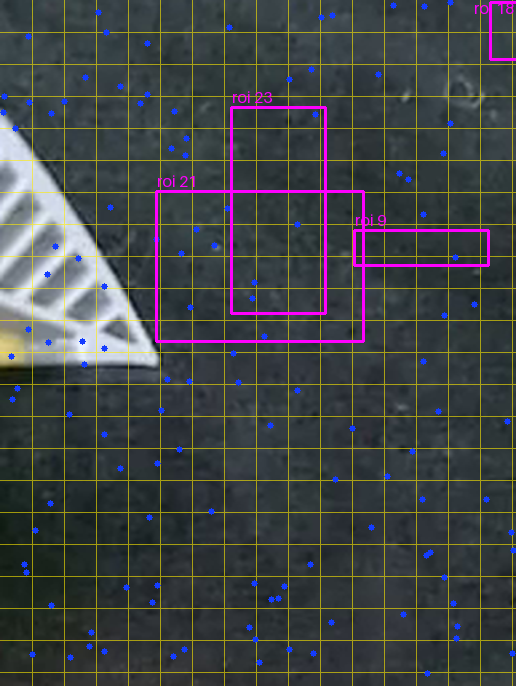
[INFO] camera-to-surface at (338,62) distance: 153 millimetres
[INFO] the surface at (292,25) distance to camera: 152 millimetres
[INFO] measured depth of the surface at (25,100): 149 millimetres
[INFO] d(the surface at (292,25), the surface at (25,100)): 34 millimetres
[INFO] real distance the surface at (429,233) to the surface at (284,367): 25 millimetres
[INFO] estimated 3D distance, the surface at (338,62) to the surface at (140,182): 29 millimetres
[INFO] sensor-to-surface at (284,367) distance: 153 millimetres
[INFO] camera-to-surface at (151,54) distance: 150 millimetres
